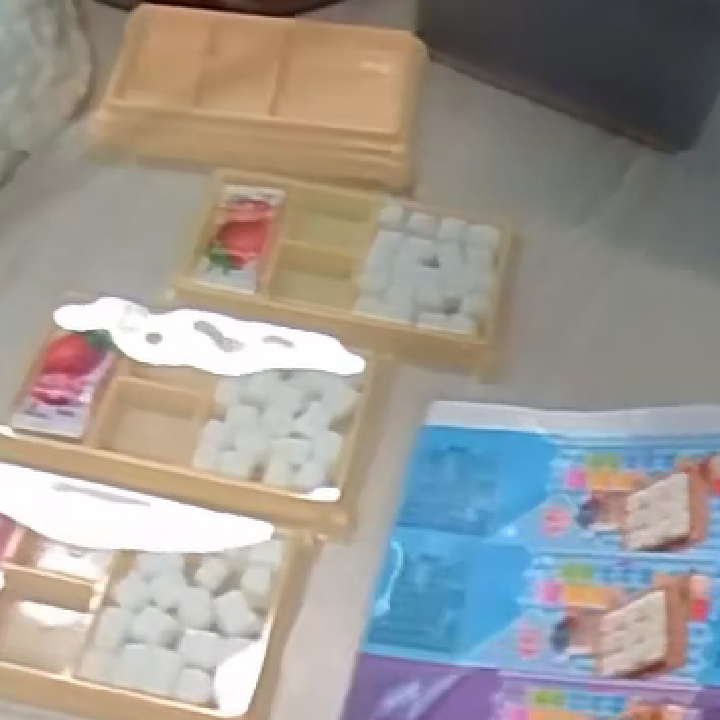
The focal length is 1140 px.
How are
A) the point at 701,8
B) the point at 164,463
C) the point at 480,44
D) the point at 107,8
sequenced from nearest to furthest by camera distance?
the point at 164,463
the point at 701,8
the point at 480,44
the point at 107,8

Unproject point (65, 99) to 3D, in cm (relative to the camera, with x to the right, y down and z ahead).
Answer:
(-13.2, -11.7, 52.3)

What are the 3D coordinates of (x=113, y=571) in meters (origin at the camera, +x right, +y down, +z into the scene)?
(-0.082, 0.070, 0.384)

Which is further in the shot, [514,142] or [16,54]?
[514,142]

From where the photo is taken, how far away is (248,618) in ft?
1.236

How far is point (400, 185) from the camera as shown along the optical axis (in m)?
0.507

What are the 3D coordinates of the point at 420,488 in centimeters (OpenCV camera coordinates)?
(2.1, 4.4, 39.0)

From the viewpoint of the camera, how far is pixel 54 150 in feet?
1.686

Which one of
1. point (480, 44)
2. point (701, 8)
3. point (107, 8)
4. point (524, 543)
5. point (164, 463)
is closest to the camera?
point (524, 543)

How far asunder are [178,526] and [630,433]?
0.155 meters

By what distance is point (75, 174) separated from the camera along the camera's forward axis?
511 millimetres

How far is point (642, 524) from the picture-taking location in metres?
0.345

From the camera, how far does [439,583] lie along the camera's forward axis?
0.369m

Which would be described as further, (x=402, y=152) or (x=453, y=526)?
(x=402, y=152)

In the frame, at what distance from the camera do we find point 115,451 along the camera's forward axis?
41.2 cm

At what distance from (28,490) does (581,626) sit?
19.4 cm

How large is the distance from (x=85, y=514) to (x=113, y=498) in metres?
0.010

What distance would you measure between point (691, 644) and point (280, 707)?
0.132m

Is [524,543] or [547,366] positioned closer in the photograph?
[524,543]

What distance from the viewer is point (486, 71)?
0.540 metres

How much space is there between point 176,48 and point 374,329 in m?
0.200

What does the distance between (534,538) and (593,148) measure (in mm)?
241

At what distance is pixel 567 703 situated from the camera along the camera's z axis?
322 millimetres
